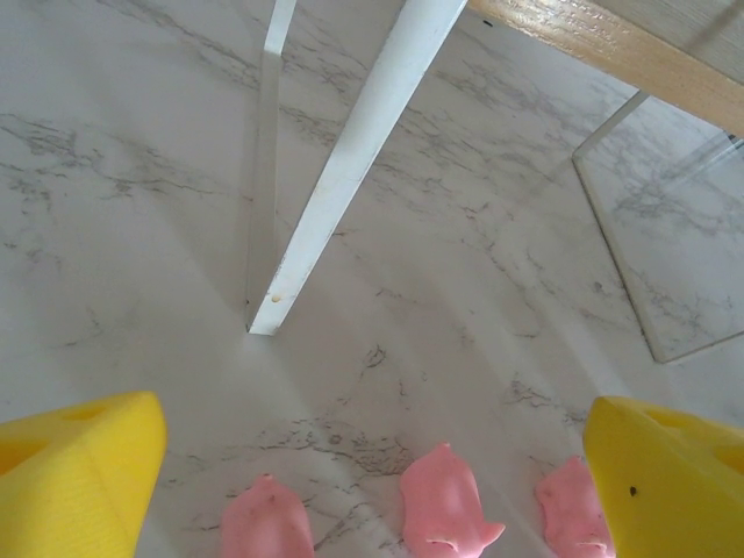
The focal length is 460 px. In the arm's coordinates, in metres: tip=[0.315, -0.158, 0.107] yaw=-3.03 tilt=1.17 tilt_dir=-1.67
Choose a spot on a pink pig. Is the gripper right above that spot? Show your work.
Pink pig: pixel (445, 523)
Going straight down, the gripper lands at: (275, 480)
Offset right in the picture ≈ 0.065 m
Offset up in the picture ≈ -0.009 m
Picture right, in the arm's axes = (cos(yaw), sin(yaw)) = (cos(-3.03), sin(-3.03)) = (-0.994, -0.111)
Picture up, in the arm's axes = (-sin(yaw), cos(yaw)) = (0.111, -0.994)
Move = offset right × picture right + offset up × picture up = 0.065 × (-0.994, -0.111) + (-0.009) × (0.111, -0.994) = (-0.066, 0.002) m
Goal = tip + move = (0.315, -0.158) + (-0.066, 0.002) = (0.249, -0.156) m
Length of the move = √((-0.066)² + 0.002²) = 0.066 m
Lined up (within 0.02 m)? 0.066 ≥ 0.02, so no
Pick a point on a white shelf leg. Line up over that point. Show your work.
White shelf leg: pixel (424, 22)
Going straight down, the gripper lands at: (275, 480)
Offset right in the picture ≈ -0.014 m (measured parallel to the ground, though from here the point appears right of the landing spot)
Offset up in the picture ≈ 0.062 m
Picture right, in the arm's axes = (cos(yaw), sin(yaw)) = (cos(-3.03), sin(-3.03)) = (-0.994, -0.111)
Picture up, in the arm's axes = (-sin(yaw), cos(yaw)) = (0.111, -0.994)
Move = offset right × picture right + offset up × picture up = -0.014 × (-0.994, -0.111) + 0.062 × (0.111, -0.994) = (0.021, -0.060) m
Goal = tip + move = (0.315, -0.158) + (0.021, -0.060) = (0.336, -0.218) m
Length of the move = √(0.021² + (-0.060)²) = 0.064 m
Lined up before the move (within 0.02 m)? 0.064 ≥ 0.02, so no
